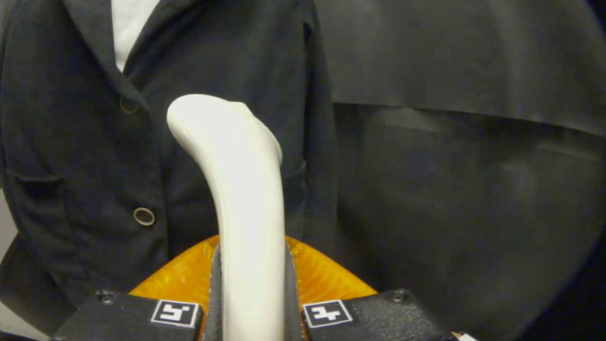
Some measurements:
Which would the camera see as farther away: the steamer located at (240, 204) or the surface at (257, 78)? The surface at (257, 78)
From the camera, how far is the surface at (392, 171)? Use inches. 20.2 inches
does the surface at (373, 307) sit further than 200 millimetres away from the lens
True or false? False
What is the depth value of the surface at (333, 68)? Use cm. 57.1 centimetres
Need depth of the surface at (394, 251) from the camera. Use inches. 20.8 inches
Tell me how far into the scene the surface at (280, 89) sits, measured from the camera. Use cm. 25.8 centimetres
